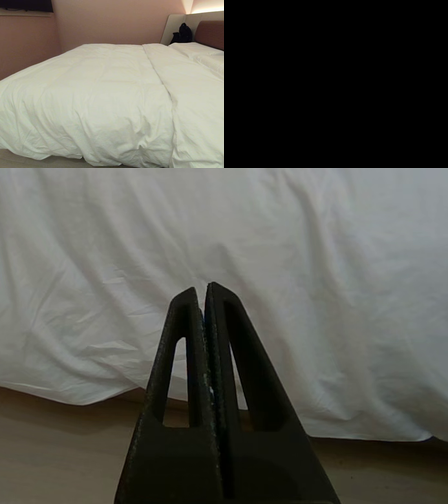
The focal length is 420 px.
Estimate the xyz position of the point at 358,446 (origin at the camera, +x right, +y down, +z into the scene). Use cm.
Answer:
(26.0, 21.7, 87.8)

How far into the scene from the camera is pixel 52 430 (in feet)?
2.72

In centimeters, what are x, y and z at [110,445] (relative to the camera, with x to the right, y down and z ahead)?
(-22.4, 21.7, 82.1)

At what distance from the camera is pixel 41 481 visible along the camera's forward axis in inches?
29.77

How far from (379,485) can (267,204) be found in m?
0.59

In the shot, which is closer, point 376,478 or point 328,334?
point 328,334

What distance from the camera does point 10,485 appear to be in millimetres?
743

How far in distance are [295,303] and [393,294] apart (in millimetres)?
105

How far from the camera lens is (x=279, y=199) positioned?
48.6 centimetres

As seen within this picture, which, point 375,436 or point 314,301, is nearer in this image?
point 314,301

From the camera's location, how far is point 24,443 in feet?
2.63

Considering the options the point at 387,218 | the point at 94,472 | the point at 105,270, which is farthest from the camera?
the point at 94,472

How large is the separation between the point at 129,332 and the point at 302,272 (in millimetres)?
234

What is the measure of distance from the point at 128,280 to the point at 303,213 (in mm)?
226

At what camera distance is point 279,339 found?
0.53 m

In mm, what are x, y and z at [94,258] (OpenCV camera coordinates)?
(-169, -101, 529)

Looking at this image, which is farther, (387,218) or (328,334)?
(328,334)

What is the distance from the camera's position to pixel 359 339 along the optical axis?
52.2 centimetres

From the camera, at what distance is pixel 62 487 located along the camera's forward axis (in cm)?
75.1

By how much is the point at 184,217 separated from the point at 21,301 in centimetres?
25.1

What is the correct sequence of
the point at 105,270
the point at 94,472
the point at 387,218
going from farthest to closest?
the point at 94,472 → the point at 105,270 → the point at 387,218

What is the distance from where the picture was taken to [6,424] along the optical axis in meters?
0.83

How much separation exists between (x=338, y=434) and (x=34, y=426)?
589mm
